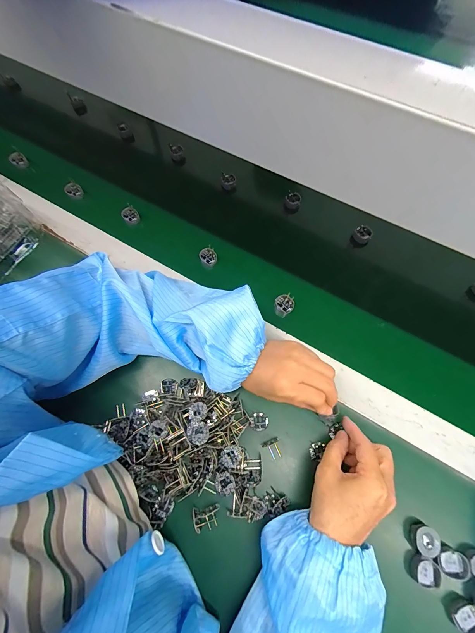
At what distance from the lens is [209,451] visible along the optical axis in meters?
0.33

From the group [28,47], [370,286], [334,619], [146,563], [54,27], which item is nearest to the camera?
[54,27]

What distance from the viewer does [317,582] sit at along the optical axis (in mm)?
239

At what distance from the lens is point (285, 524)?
0.954 feet

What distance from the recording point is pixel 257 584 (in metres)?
0.29

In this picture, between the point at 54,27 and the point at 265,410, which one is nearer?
the point at 54,27

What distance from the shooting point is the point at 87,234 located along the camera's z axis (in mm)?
458

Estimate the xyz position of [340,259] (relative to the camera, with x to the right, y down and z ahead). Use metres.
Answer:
(0.286, -0.158, 0.759)

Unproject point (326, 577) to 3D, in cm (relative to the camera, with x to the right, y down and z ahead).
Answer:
(7.8, 22.9, 24.1)

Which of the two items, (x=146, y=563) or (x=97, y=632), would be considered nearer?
(x=97, y=632)

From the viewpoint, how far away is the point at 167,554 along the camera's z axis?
0.940 feet

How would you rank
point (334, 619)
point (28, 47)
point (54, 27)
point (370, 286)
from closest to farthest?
point (54, 27) < point (28, 47) < point (334, 619) < point (370, 286)

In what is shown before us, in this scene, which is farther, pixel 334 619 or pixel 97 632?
pixel 334 619

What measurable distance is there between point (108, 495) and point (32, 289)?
221 mm

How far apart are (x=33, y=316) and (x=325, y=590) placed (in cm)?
36.1

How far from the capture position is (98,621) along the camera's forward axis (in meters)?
0.18

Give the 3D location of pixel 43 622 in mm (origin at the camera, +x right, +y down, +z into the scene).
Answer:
(-134, 211, 189)

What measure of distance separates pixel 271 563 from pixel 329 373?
19.3 centimetres

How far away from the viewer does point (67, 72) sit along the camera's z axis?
0.684 feet

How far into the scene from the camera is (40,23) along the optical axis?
17.2cm

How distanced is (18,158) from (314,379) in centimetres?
67.5

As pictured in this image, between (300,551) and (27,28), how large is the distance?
45.8 centimetres

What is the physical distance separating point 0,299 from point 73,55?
0.20 m
